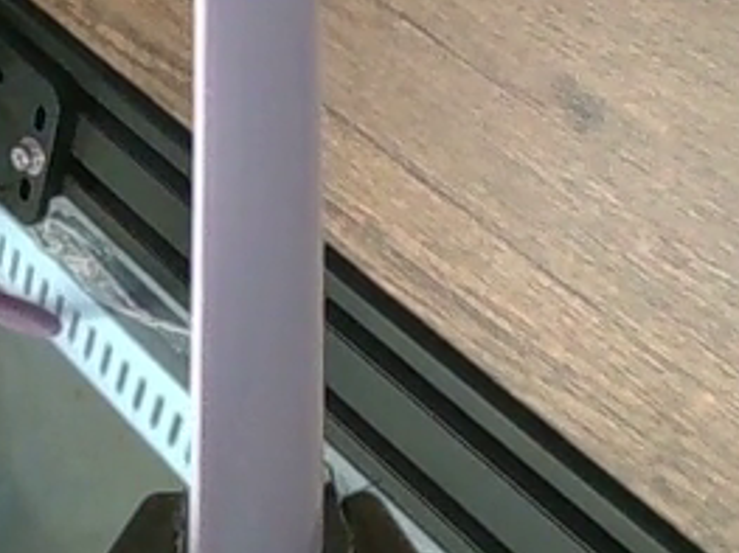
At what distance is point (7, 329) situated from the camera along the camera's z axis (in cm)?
49.6

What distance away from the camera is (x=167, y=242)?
0.418 meters

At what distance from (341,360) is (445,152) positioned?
0.282ft

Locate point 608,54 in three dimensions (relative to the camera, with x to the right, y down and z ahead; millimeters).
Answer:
(61, -57, 284)

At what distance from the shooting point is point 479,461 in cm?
34.7

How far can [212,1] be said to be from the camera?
0.271ft

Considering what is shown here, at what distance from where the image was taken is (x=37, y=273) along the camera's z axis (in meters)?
0.466

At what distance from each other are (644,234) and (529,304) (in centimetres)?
4.2

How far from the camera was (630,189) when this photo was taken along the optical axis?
0.292 metres

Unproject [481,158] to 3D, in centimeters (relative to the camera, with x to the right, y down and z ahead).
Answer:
(3.1, -3.4, 31.7)

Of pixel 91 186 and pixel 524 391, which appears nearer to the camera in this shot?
pixel 524 391

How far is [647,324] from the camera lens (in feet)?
0.989

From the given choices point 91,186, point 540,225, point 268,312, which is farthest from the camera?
point 91,186

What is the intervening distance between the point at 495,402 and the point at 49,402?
0.238 metres

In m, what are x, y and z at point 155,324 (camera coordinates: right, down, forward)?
(-0.083, 0.018, 0.423)

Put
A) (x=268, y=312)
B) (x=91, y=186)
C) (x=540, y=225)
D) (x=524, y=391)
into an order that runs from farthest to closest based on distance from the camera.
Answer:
(x=91, y=186)
(x=524, y=391)
(x=540, y=225)
(x=268, y=312)

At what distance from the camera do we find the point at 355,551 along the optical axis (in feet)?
0.264

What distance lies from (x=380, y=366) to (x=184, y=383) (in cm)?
10.8

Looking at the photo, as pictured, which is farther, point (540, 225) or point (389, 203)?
point (389, 203)

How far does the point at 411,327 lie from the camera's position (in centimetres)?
35.4

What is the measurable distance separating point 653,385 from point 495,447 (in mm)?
58

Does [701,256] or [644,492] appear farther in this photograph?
[644,492]
